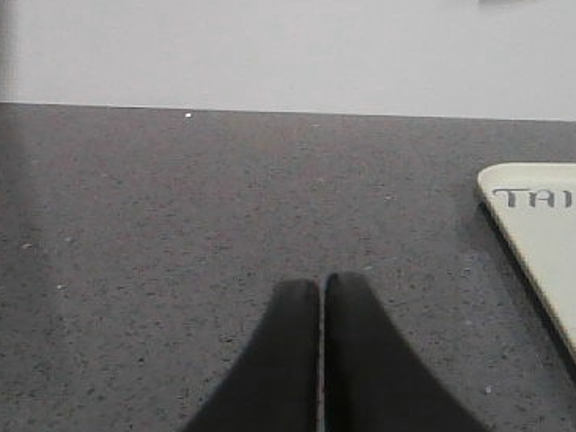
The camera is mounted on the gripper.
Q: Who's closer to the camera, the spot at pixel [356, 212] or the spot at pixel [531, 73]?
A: the spot at pixel [356, 212]
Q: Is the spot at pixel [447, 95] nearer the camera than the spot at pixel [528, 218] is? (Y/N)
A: N
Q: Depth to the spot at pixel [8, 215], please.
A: around 0.464 m
